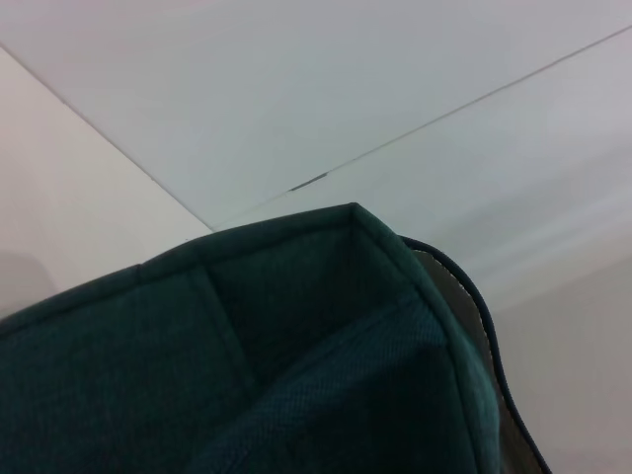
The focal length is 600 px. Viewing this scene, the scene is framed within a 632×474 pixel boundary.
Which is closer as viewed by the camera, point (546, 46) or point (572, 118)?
point (546, 46)

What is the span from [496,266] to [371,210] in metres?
0.545

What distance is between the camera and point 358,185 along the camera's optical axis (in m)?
0.708

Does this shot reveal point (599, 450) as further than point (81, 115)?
Yes

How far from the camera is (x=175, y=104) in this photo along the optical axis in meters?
0.482

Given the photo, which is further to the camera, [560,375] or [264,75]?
[560,375]

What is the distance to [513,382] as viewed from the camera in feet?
5.353

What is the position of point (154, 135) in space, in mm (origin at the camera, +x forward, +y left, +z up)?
(506, 130, 87)

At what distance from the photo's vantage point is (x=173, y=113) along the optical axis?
0.489m

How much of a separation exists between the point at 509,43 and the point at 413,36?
0.117 meters

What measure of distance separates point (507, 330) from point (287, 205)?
1.148 meters

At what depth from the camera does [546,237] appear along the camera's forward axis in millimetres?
1175

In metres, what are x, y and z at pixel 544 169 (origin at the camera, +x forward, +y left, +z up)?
(0.867, -0.336, 0.101)

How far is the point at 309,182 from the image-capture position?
66.1 centimetres

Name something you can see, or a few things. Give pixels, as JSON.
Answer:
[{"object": "bag fabric", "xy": [296, 347]}]

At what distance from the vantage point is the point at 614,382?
158.5 cm

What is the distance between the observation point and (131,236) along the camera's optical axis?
46.7 centimetres

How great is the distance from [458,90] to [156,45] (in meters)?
0.315
